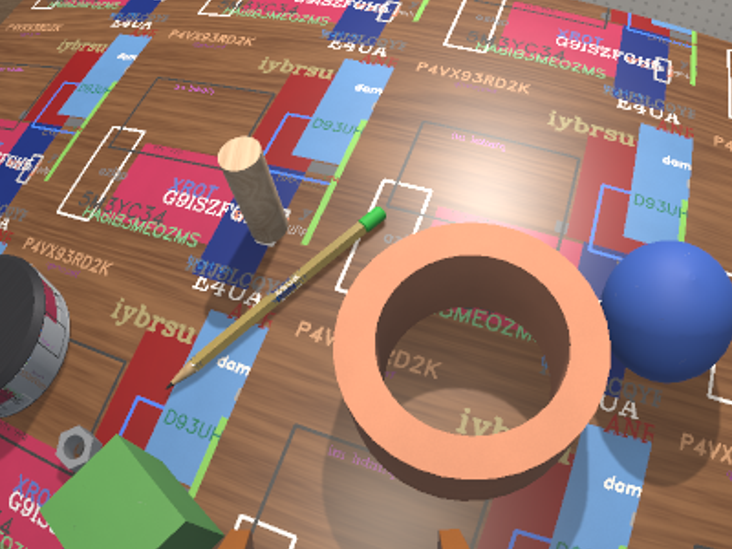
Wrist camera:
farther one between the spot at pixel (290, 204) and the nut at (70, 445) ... The spot at pixel (290, 204).
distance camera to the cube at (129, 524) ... 21.8 centimetres.
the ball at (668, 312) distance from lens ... 22.8 centimetres.
